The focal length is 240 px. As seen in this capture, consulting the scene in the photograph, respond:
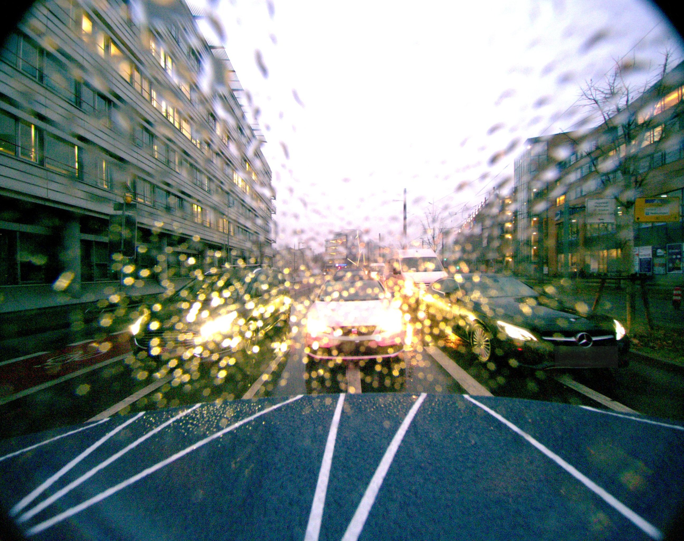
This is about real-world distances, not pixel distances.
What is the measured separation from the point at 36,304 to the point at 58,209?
13.0 feet

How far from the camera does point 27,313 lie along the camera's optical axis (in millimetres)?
9156

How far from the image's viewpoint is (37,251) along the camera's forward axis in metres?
10.6

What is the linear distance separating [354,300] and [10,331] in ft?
34.3

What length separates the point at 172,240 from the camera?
19146 millimetres

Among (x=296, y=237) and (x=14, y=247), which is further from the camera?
(x=296, y=237)

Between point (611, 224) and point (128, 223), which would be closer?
point (128, 223)

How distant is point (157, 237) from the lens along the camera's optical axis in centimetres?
1672

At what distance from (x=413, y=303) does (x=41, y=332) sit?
1230cm

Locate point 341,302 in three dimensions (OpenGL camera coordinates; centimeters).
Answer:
(-6, -74, -605)

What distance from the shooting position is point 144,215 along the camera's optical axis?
1453 centimetres

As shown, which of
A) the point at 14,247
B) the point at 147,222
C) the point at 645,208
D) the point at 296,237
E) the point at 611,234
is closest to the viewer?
the point at 14,247

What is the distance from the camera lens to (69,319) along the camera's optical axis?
9052 mm

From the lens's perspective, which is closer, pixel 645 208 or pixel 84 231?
pixel 84 231

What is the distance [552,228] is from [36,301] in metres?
68.5

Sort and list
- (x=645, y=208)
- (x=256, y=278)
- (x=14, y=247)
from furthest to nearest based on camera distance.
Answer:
(x=645, y=208) → (x=14, y=247) → (x=256, y=278)

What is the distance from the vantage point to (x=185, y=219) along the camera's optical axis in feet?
62.1

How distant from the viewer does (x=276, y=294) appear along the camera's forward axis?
6.53m

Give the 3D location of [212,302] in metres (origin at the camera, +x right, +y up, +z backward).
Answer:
(-3.35, -0.74, -6.16)

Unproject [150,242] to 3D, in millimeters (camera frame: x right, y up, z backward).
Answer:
(-13437, 2109, -16713)

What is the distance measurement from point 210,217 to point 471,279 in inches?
1404

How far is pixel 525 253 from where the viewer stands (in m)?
53.4

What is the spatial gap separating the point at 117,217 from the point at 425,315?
535 inches
